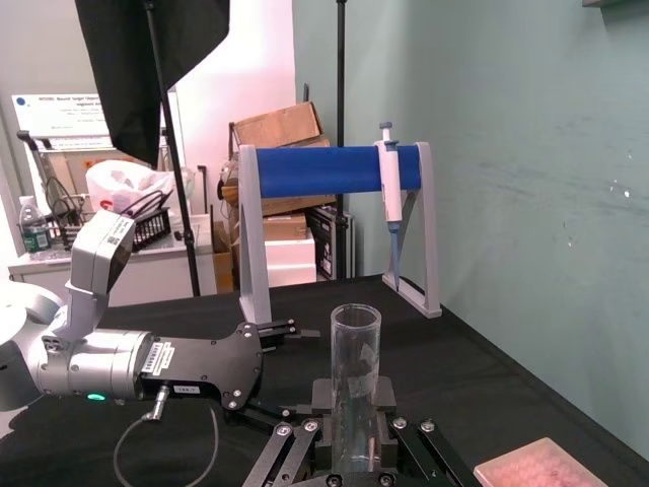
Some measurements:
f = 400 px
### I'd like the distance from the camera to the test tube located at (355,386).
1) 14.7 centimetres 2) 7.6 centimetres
1) 14.7 centimetres

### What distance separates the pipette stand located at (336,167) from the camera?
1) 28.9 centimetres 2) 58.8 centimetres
2) 58.8 centimetres

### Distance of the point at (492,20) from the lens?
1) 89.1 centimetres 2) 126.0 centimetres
1) 89.1 centimetres

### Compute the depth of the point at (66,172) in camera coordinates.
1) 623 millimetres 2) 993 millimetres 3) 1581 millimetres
3) 1581 millimetres

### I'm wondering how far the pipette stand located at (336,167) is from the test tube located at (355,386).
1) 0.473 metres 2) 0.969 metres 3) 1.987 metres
1) 0.473 metres

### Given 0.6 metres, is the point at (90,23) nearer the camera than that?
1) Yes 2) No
2) No

